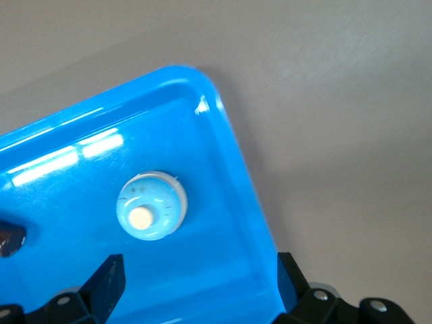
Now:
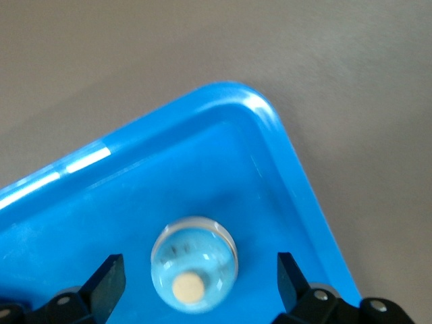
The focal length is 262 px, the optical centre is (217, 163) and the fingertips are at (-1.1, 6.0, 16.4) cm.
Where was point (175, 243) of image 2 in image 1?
[135, 186]
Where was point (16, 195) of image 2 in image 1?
[17, 141]
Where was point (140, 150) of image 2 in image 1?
[116, 113]
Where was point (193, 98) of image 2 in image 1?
[157, 76]
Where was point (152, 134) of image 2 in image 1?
[124, 101]
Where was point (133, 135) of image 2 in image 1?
[110, 101]
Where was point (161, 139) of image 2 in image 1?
[132, 106]
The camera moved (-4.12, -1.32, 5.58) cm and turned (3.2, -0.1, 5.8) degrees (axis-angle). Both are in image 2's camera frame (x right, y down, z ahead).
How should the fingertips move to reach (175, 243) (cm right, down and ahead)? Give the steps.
Match in image 1: (135, 186)
Lens distortion: small
Without the rotation = (135, 186) rotated by (-3.2, 0.1, -5.8) degrees = (138, 209)
Parallax in x = 138 - 175 = -37 px
Pixels from centre = 138 - 217 = -79 px
Depth = (focal length * move right - pixels from centre * move ahead) / parallax = (262 * (-4.12) - (-79) * 5.58) / (-37) = (-1079.44 - (-440.82)) / (-37) = -638.62 / (-37) = 17.3 cm
Right of the camera = (x - centre x) * depth / focal length = (175 - 217) * 17.3 / 262 = -2.8 cm
Down from the camera = (y - centre y) * depth / focal length = (243 - 163) * 17.3 / 262 = 5.3 cm
From the fingertips = (right, down, depth) - fingertips = (-2.8, 5.3, 17.3) - (-1.1, 6.0, 16.4) = (-1.7, -0.7, 0.9) cm
Would closing now pinch that exact spot? maybe
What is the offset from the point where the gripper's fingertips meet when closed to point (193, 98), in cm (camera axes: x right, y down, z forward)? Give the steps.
Match in image 1: (157, 76)
Lens distortion: small
Without the rotation = (157, 76) rotated by (-3.2, 0.1, -5.8) degrees = (151, 98)
Parallax in x = 151 - 193 = -42 px
Pixels from centre = 151 - 217 = -66 px
Depth = (focal length * move right - pixels from centre * move ahead) / parallax = (262 * (-4.12) - (-66) * 5.58) / (-42) = (-1079.44 - (-368.28)) / (-42) = -711.16 / (-42) = 16.9 cm
Right of the camera = (x - centre x) * depth / focal length = (193 - 217) * 16.9 / 262 = -1.5 cm
Down from the camera = (y - centre y) * depth / focal length = (98 - 163) * 16.9 / 262 = -4.2 cm
From the fingertips = (right, down, depth) - fingertips = (-1.5, -4.2, 16.9) - (-1.1, 6.0, 16.4) = (-0.4, -10.2, 0.5) cm
Would closing now pinch that exact spot? no
